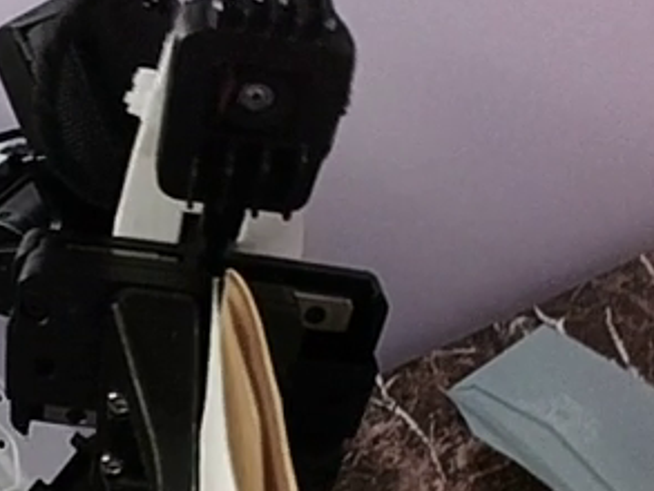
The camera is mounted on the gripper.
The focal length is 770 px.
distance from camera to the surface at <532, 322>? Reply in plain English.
Close to 0.679 metres.
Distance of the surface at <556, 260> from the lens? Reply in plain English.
I'd estimate 0.732 metres.
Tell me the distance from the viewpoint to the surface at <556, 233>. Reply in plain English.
The surface at <556, 233> sits about 0.721 metres away.
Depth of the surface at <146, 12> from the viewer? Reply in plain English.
Estimated at 0.232 metres.
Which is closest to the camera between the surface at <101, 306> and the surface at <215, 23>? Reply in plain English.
The surface at <215, 23> is closest.
